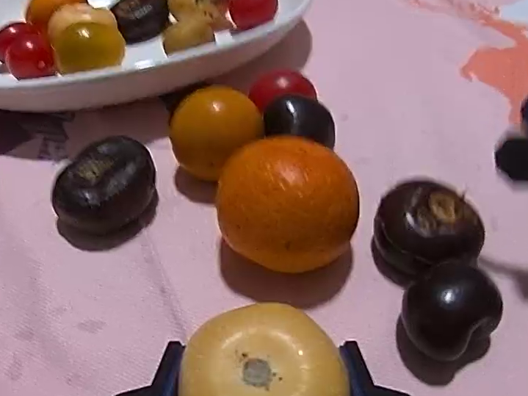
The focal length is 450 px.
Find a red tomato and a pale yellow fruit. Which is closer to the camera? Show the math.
Red tomato: pixel (252, 6), depth ~ 24.5 cm
Pale yellow fruit: pixel (265, 381), depth ~ 9.3 cm
Compare the depths: 9.3 < 24.5
Closer: pale yellow fruit
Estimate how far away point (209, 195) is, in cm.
17.9
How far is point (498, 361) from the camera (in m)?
0.13
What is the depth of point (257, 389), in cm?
9.2
